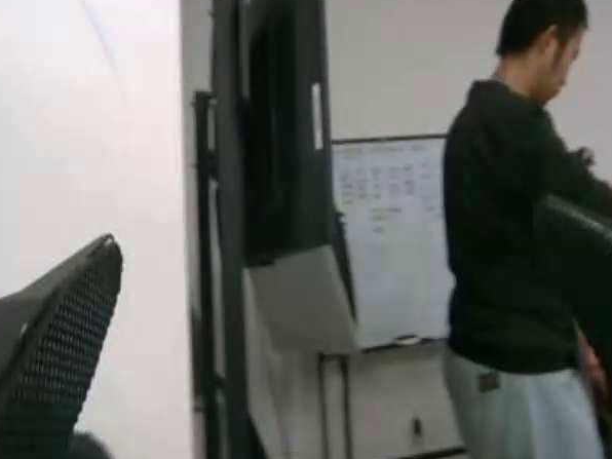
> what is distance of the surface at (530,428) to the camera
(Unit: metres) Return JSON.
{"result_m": 1.23}
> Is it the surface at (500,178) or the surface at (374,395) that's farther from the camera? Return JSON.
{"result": "surface at (374,395)"}
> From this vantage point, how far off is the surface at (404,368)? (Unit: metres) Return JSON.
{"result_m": 3.07}
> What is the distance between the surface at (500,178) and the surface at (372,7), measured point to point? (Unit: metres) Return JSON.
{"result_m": 2.02}
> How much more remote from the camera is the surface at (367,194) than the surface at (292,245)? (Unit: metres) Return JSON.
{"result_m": 2.07}
